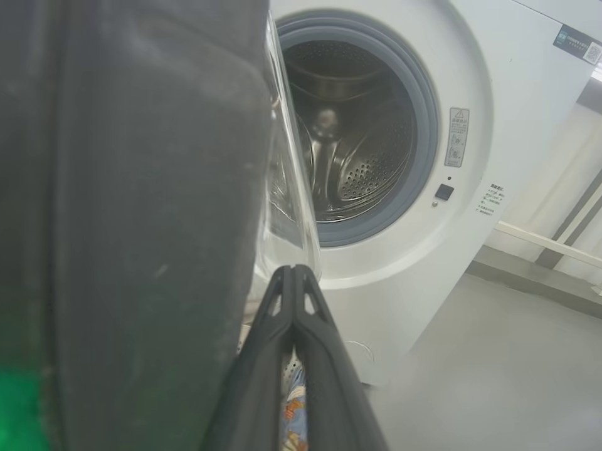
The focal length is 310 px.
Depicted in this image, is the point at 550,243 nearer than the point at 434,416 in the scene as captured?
No

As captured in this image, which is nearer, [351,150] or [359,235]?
[359,235]

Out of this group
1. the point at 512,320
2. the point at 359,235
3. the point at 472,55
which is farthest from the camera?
the point at 512,320

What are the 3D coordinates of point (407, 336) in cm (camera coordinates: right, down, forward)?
(20.2, 21.0, 58.7)

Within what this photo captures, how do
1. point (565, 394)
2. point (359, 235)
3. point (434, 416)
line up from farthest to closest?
point (565, 394)
point (434, 416)
point (359, 235)

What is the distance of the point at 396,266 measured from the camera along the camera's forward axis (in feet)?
1.724

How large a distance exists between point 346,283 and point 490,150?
0.305 metres

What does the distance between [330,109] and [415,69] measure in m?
0.331

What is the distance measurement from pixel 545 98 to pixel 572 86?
0.035 metres

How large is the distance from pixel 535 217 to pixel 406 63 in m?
1.312

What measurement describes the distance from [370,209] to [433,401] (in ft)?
1.661

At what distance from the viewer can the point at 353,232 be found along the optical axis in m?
0.516

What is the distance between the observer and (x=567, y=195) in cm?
127.3

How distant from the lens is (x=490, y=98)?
0.398 metres

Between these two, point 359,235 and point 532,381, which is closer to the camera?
point 359,235

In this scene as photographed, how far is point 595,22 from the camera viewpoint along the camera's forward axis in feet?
1.130

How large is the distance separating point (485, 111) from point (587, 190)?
1.259 metres

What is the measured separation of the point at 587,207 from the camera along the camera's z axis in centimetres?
125.0

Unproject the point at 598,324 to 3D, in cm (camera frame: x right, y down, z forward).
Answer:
(127.2, 42.4, 127.6)

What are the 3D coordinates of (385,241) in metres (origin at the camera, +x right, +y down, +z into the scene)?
(0.141, 0.027, 0.520)

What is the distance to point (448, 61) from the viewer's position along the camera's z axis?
0.385m

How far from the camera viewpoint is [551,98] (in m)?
0.385

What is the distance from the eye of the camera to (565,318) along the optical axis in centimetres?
124.1
